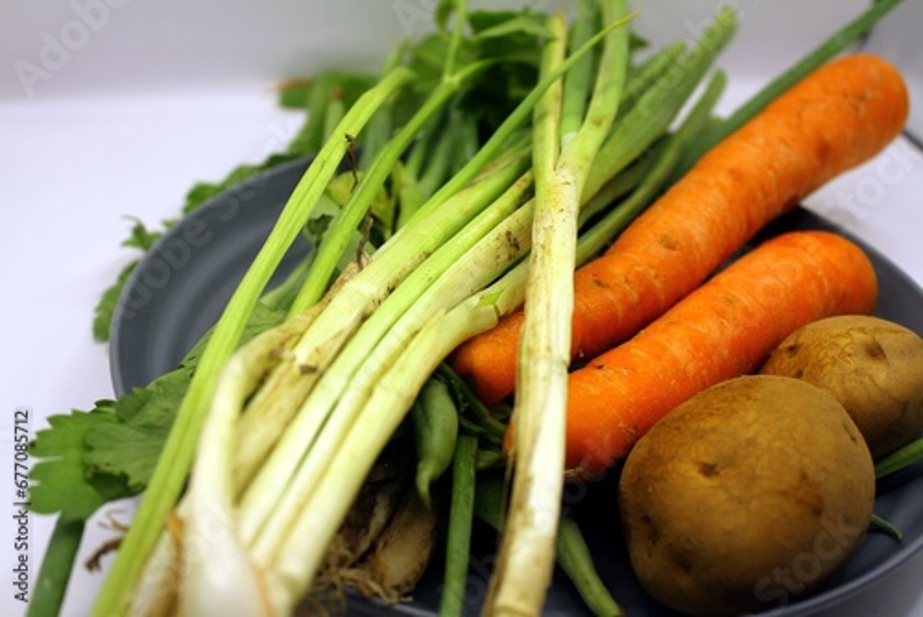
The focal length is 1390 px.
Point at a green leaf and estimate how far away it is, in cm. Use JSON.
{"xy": [137, 431], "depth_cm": 35.1}
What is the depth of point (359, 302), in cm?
36.8
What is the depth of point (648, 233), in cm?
44.9
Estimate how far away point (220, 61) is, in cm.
62.7
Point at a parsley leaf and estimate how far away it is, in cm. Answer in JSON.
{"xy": [71, 470], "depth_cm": 34.3}
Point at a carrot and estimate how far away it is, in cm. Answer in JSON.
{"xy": [713, 209], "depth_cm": 46.2}
